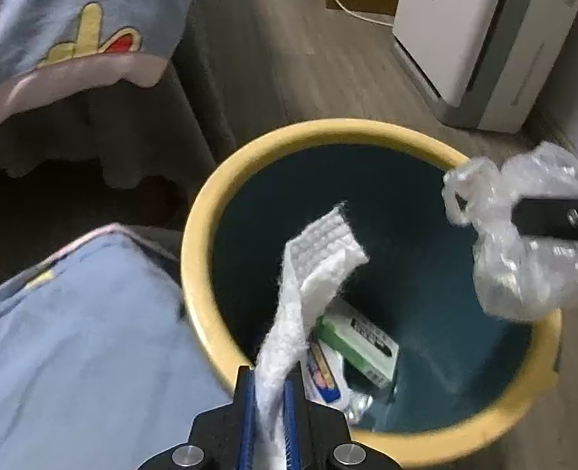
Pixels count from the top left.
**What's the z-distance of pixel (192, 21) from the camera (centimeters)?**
Approximately 37.0 cm.

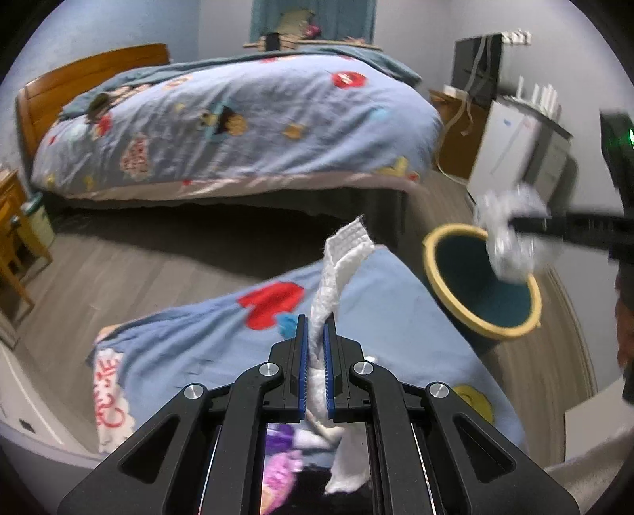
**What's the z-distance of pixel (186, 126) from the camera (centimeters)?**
Approximately 50.2 cm.

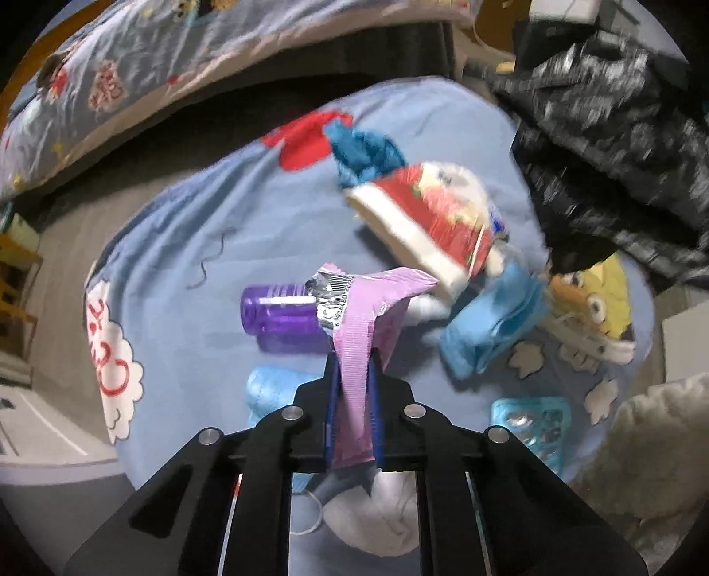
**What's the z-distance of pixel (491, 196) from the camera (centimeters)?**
Approximately 20.1 cm.

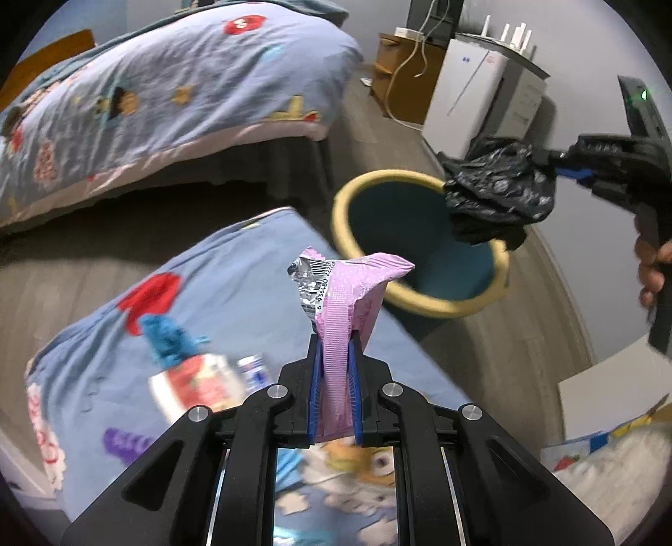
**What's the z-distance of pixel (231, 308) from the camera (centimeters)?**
Approximately 26.0 cm.

